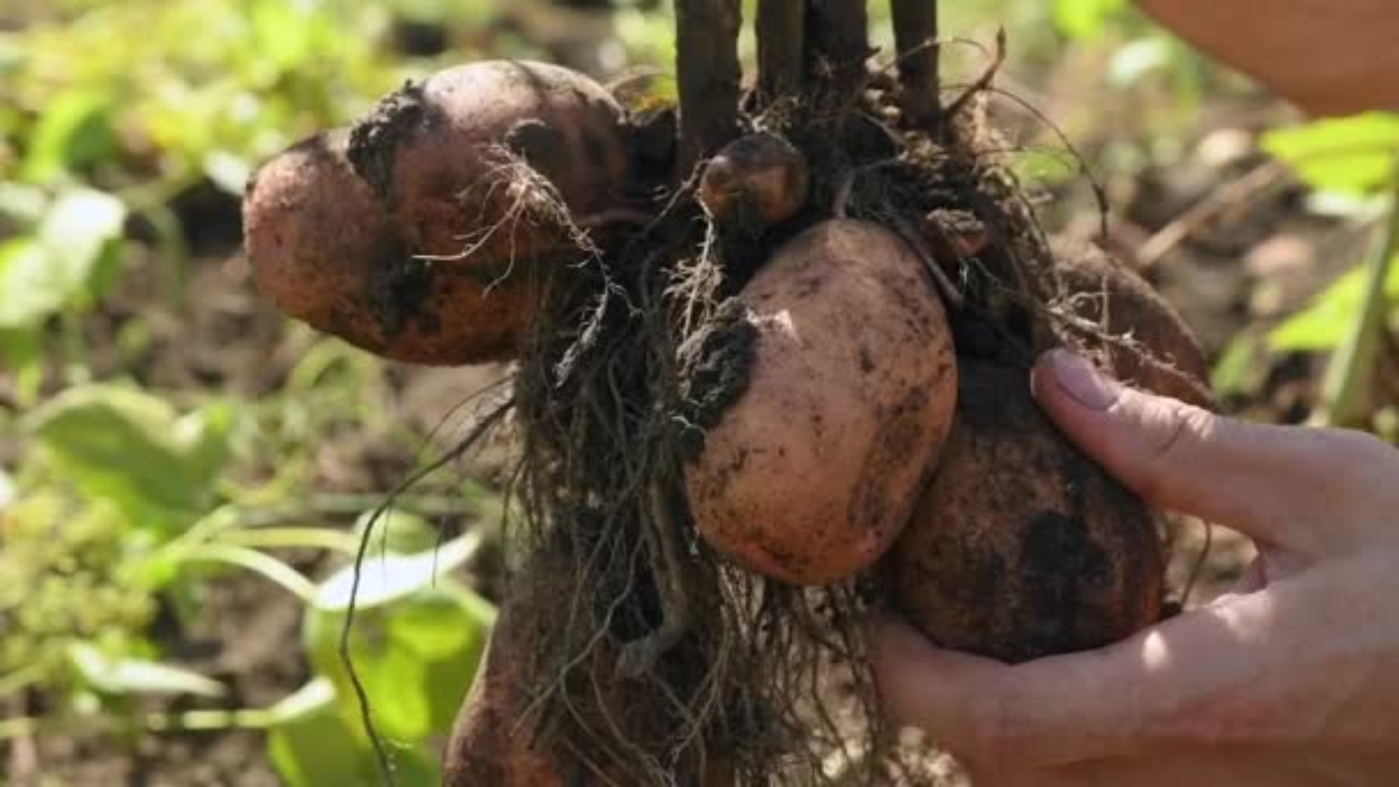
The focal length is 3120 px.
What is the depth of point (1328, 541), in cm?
66.3
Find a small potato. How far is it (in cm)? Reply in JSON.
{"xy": [829, 410], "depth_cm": 63.7}
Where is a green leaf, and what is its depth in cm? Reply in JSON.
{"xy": [132, 447], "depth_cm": 86.8}
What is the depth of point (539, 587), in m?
0.696
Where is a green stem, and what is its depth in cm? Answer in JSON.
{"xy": [1363, 330], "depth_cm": 95.3}
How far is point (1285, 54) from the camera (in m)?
0.783
